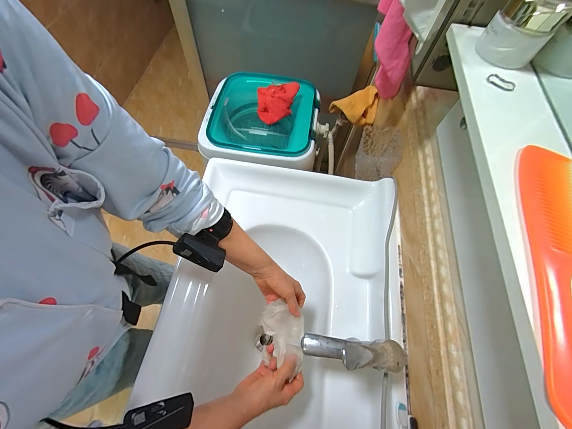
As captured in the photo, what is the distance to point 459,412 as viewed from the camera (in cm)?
31.8

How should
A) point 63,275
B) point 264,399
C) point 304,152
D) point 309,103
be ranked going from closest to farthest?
point 63,275 → point 264,399 → point 304,152 → point 309,103

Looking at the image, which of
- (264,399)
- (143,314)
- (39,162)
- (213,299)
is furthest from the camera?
(143,314)

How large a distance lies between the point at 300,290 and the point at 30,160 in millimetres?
438

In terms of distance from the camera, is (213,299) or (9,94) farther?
(213,299)

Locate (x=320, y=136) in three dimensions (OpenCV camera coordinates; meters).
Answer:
(0.127, -0.285, 0.918)

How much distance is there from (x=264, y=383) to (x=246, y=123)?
0.947 metres

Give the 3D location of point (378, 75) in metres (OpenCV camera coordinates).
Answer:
(0.232, -0.350, 0.635)

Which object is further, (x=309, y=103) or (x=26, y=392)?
(x=309, y=103)

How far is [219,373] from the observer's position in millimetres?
607

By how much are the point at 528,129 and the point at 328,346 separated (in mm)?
401

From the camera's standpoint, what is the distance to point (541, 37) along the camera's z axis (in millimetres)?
264

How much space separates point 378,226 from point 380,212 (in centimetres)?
3.8

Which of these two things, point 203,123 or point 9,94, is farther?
point 203,123

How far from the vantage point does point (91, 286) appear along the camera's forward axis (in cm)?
25.3

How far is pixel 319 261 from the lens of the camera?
0.627m

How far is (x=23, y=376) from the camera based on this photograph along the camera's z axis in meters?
0.192

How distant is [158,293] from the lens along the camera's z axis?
2.573 ft

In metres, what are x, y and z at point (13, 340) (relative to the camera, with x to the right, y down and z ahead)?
(-0.196, 0.091, 0.181)

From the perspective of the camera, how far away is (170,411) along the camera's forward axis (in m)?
0.297

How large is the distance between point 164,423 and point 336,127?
1.061 m

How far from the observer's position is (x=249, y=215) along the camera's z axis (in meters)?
0.676

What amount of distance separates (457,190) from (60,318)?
522 millimetres
